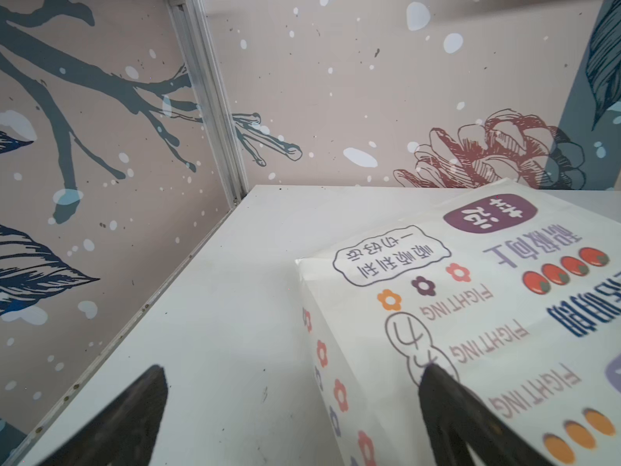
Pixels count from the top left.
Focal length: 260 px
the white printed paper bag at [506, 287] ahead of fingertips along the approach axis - 57 millimeters
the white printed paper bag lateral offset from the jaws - 124 millimeters to the right
